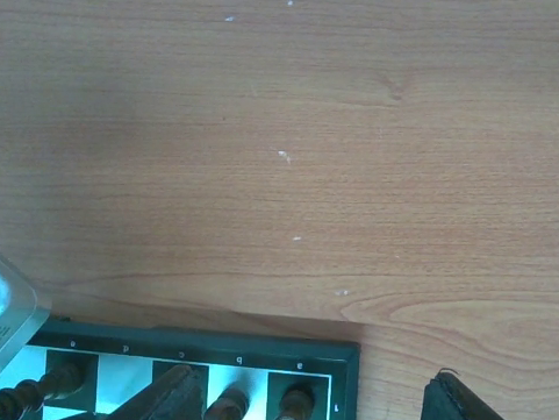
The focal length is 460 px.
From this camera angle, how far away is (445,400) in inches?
2.96

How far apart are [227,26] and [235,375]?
192mm

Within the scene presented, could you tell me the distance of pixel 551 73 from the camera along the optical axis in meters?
0.23

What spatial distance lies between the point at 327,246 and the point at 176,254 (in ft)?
0.28

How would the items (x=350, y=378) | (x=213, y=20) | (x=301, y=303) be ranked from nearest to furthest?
(x=350, y=378) → (x=301, y=303) → (x=213, y=20)

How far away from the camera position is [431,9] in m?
0.24

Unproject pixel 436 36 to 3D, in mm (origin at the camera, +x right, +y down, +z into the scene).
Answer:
(84, -92, 242)

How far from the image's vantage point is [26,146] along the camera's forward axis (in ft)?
0.94

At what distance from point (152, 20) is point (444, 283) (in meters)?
0.22

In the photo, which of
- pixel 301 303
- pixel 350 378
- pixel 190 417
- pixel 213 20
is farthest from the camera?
pixel 213 20

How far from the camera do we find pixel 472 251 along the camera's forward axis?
0.23 meters

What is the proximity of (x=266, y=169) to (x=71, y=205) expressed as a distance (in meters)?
0.12

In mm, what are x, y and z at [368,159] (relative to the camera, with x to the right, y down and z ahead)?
(48, -27, 244)

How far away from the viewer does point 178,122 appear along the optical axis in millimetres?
268

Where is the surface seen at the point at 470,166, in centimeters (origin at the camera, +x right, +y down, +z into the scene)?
(10.0, -2.3, 23.3)

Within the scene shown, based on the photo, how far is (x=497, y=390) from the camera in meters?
0.22

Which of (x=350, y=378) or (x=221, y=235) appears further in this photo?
(x=221, y=235)

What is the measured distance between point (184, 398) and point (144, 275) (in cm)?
19.5

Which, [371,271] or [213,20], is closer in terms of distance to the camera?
[371,271]

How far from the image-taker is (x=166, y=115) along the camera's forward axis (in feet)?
0.88

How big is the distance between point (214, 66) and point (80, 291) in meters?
0.15

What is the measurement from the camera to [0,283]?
0.14 m

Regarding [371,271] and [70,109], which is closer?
[371,271]
